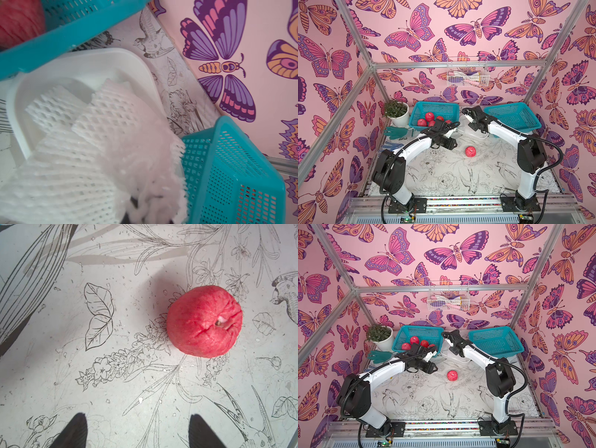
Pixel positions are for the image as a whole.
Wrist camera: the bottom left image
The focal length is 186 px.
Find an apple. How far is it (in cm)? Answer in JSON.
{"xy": [204, 320], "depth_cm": 16.6}
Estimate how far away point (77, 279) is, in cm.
19.5
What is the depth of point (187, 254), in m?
0.25
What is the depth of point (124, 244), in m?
0.22
